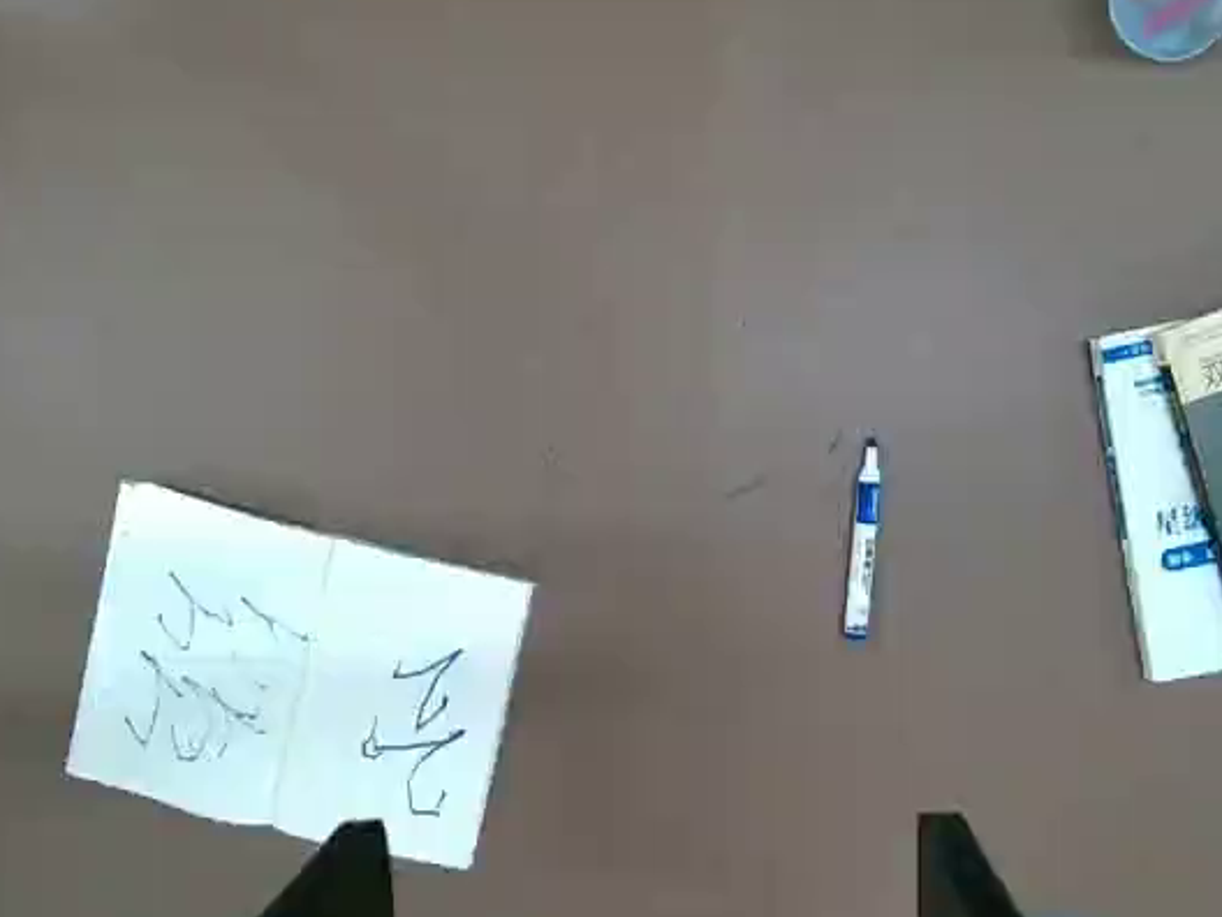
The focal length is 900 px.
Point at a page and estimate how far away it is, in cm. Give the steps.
Position in the image: (396, 732)
Edges: (313, 686), (501, 729)
Span in pixels = sqrt((501 - 313)**2 + (729 - 686)**2) = 193 px
Actual span ~ 13.2 cm
Distance from the camera = focal length * actual span / span in pixels = 900 * 13.2 / 193 = 61.6 cm
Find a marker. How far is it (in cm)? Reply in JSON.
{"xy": [871, 480], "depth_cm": 60.0}
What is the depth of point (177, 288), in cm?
60.2
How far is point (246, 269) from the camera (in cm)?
60.1
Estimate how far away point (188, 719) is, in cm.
62.0
